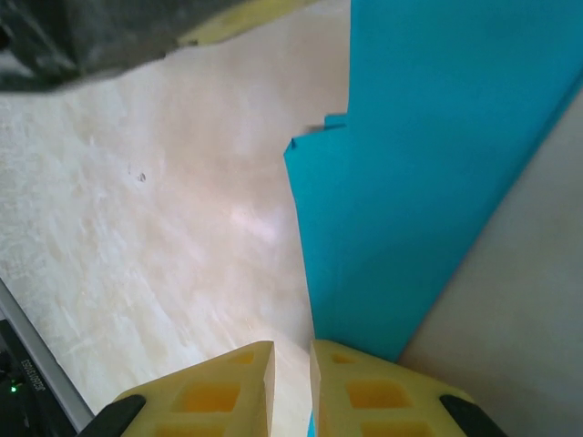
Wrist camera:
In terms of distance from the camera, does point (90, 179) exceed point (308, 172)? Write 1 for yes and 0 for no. 1
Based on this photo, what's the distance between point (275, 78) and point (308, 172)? 1.0 inches
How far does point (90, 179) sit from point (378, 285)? 5.9 inches
